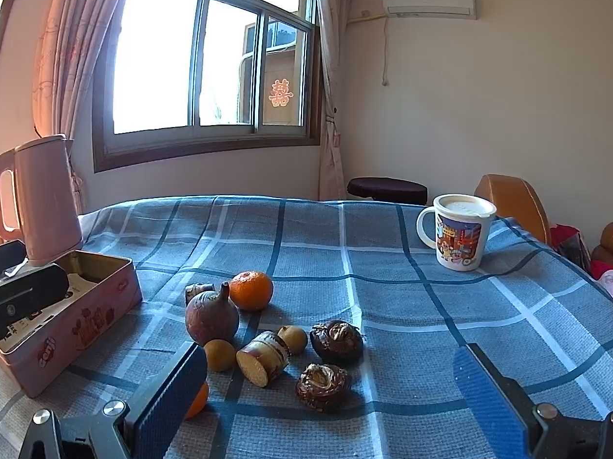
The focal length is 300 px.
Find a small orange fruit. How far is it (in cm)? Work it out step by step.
Location: (251, 288)
Edges: (251, 270), (251, 311)
Apparent size = 311 - 270 = 41 px
Physical size ≈ 4.3 cm
Distance from the camera = focal length × physical size / apparent size = 300 × 4.3 / 41 = 31.5 cm
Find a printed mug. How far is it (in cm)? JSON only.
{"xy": [465, 218], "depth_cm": 38.2}
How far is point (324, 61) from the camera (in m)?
2.05
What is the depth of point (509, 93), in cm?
178.4
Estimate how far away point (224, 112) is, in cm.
163.2
